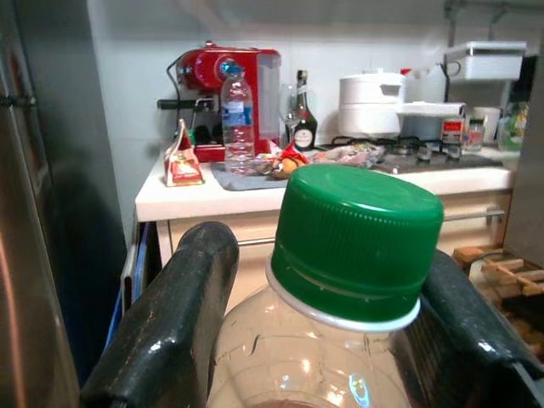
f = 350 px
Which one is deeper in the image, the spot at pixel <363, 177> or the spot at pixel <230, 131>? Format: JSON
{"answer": "spot at pixel <230, 131>"}
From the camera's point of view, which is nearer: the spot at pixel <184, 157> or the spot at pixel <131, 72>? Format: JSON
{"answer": "spot at pixel <184, 157>"}
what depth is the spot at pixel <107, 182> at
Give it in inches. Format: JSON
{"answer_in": 36.3}
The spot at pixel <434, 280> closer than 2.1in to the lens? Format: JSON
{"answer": false}
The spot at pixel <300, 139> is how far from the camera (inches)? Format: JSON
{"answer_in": 40.9}
